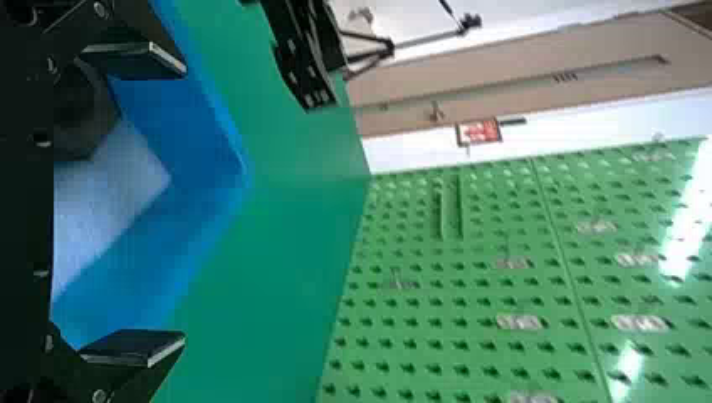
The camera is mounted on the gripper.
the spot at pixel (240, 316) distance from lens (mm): 497
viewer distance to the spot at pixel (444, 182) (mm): 1096
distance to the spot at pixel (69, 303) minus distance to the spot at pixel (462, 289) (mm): -519
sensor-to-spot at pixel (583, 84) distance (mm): 1585
